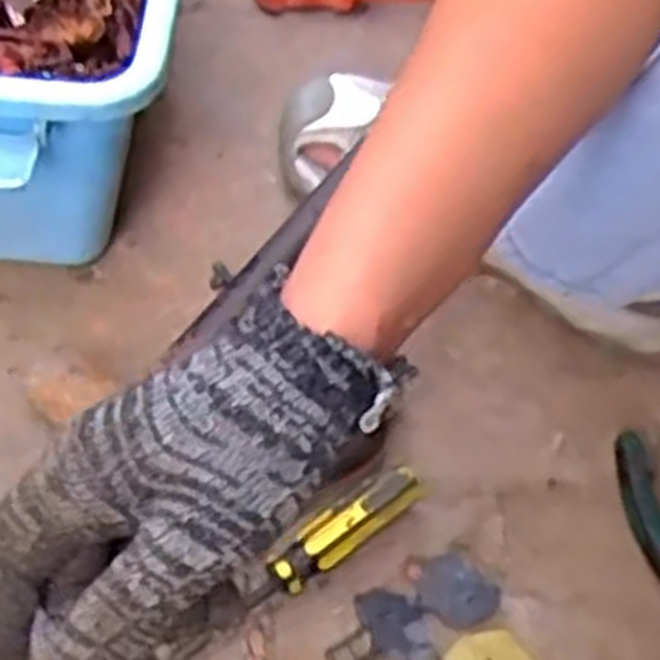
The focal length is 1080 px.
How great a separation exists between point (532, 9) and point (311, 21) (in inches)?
16.10

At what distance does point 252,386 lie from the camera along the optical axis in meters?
0.321

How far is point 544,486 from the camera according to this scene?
58.5 centimetres

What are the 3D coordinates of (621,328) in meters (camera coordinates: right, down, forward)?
(0.157, -0.002, 0.610)

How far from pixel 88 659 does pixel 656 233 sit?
291 mm

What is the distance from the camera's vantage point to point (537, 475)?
1.930 ft

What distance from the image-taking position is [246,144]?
0.666m

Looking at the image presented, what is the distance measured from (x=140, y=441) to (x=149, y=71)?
0.701ft

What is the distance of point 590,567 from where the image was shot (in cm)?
57.0

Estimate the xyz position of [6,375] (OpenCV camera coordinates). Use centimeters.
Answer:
(-17.1, 2.4, 55.9)

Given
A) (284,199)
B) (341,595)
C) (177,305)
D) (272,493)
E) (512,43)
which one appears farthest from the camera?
(284,199)

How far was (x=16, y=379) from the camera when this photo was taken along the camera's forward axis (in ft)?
1.832

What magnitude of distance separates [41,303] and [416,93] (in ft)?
0.971

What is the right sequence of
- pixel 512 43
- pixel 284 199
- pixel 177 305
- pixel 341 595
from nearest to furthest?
1. pixel 512 43
2. pixel 341 595
3. pixel 177 305
4. pixel 284 199

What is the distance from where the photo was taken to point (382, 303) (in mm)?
331

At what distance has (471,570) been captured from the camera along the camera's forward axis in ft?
1.773

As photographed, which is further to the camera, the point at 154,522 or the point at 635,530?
the point at 635,530

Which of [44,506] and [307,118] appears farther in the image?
[307,118]

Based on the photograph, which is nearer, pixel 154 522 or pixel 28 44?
pixel 154 522

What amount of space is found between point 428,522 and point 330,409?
9.76 inches

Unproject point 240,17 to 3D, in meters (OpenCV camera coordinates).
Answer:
(-0.061, -0.217, 0.731)

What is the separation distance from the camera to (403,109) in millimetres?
360

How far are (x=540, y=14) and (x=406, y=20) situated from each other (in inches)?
15.97
